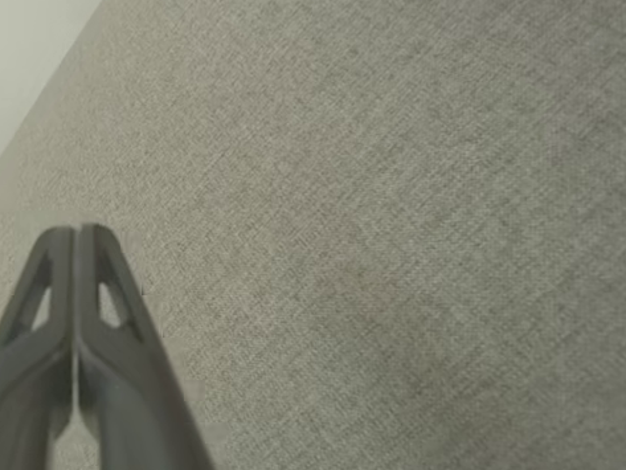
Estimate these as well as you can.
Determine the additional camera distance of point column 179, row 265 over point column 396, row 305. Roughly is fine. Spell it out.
Two inches.
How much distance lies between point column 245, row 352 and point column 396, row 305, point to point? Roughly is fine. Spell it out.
Two inches.
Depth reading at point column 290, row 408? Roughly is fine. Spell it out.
Eight inches.
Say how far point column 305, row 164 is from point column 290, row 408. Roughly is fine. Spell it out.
Three inches.
